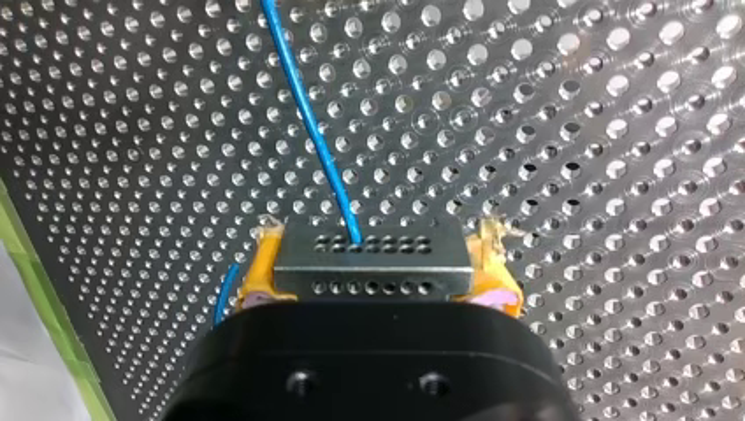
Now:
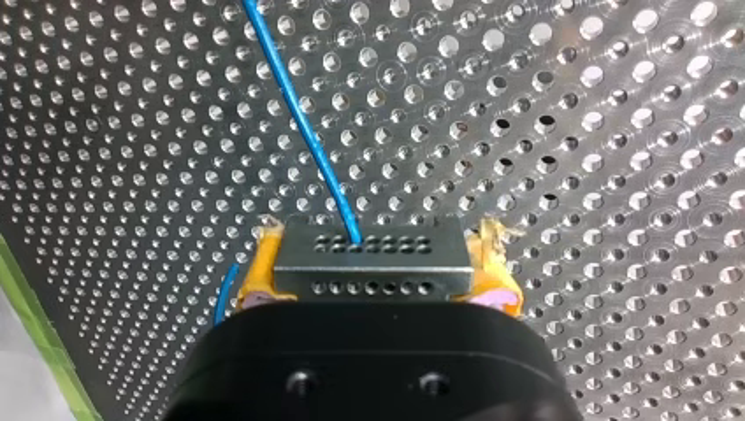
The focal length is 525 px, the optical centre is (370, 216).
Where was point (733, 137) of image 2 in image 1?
out of view
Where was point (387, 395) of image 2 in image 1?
on the gripper
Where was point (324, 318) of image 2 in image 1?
on the gripper
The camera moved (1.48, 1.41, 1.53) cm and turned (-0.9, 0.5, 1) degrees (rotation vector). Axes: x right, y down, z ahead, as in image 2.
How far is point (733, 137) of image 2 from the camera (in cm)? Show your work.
Same point in image 1: out of view, so can't triangulate
Estimated depth ≈ 22.0 cm
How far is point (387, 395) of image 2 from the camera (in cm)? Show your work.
Same point in image 1: it moves with the camera, so can't triangulate
Estimated depth ≈ 7.1 cm
